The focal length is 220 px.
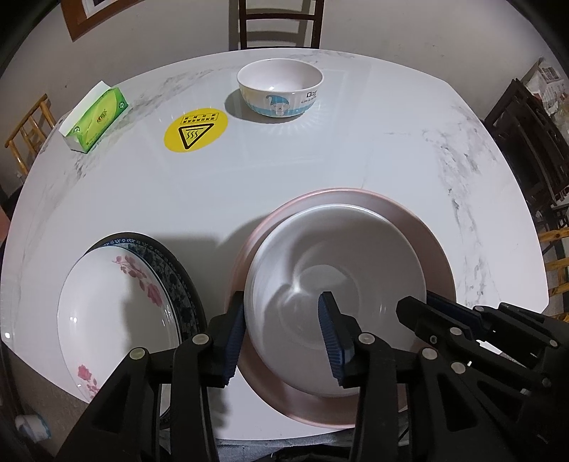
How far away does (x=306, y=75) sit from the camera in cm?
25.2

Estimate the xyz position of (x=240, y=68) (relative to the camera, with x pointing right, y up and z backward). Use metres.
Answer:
(-0.087, 0.353, -0.336)

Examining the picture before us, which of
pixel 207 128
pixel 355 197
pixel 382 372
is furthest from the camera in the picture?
pixel 207 128

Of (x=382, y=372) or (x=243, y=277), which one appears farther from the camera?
(x=243, y=277)

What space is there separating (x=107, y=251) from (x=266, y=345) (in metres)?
0.175

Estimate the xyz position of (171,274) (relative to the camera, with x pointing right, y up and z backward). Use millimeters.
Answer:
(-97, -28, -171)

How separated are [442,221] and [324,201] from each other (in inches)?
7.91

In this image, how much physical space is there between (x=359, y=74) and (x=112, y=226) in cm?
52.2

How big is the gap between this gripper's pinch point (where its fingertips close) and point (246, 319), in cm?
3.2

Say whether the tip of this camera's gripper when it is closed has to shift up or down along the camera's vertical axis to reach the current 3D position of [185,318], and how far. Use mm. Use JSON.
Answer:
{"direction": "down", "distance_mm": 28}

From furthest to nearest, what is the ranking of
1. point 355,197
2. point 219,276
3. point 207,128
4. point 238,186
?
point 207,128
point 238,186
point 219,276
point 355,197

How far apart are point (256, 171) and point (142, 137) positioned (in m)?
0.212

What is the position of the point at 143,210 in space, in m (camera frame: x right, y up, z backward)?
(-0.165, 0.037, -0.219)

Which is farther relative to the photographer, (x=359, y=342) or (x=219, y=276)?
(x=219, y=276)

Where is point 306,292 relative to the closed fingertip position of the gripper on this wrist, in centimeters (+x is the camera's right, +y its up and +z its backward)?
(1.6, 0.0, -1.6)

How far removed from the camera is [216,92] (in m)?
0.300

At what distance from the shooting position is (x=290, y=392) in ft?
0.338

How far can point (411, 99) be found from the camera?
327 mm

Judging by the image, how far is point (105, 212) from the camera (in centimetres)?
21.7

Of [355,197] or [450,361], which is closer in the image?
[450,361]

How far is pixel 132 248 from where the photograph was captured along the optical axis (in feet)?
0.581

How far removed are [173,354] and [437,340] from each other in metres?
0.123

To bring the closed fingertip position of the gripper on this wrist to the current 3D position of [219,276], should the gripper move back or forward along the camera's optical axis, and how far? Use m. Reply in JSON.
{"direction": "forward", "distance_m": 0.066}

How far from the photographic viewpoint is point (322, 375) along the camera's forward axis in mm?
109

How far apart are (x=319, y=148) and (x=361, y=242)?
6.49 inches

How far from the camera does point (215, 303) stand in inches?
7.38

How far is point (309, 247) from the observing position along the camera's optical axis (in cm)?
14.1
